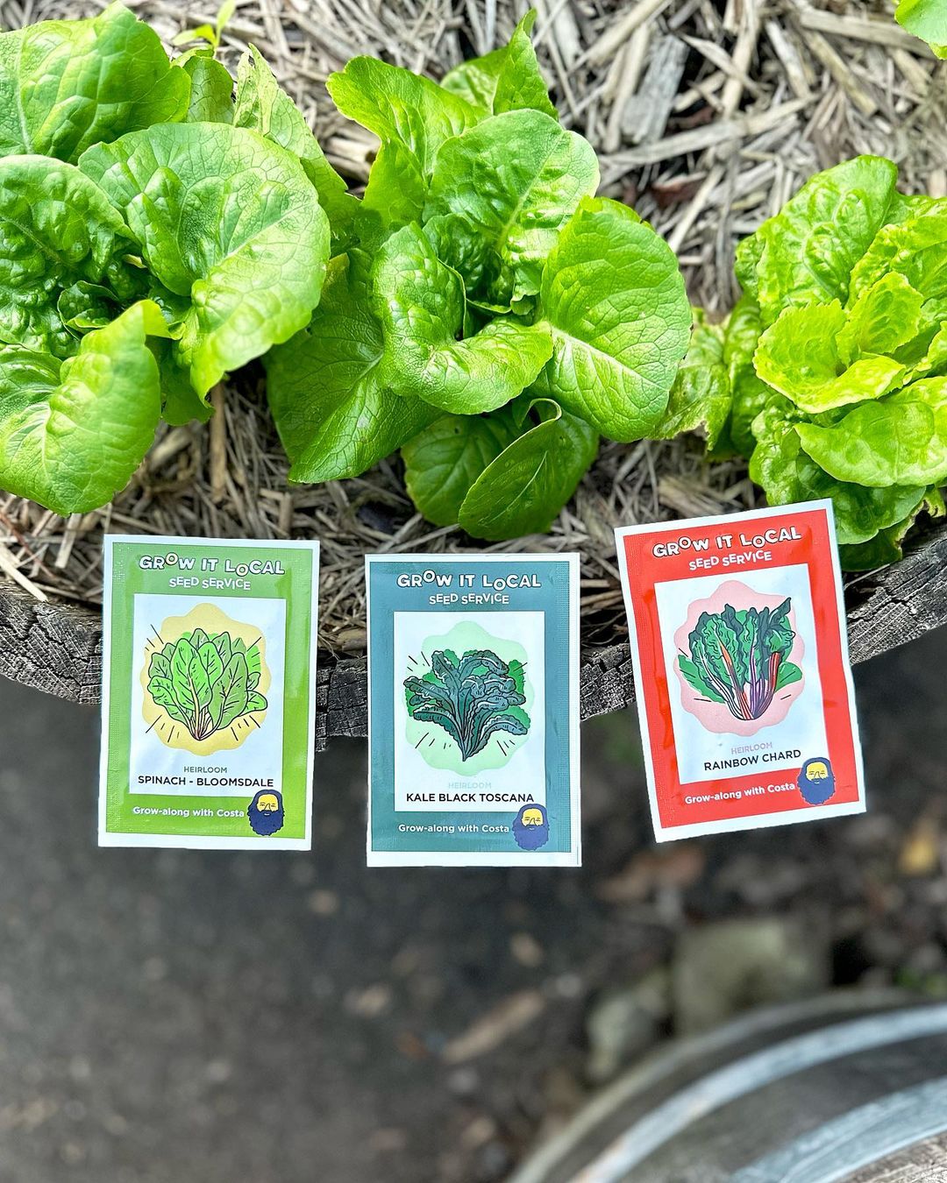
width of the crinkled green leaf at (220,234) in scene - 8.6 cm
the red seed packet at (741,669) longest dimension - 11.8 cm
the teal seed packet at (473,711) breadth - 8.0 cm
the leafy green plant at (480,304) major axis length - 19.2 cm
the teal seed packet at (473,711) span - 11.8 cm
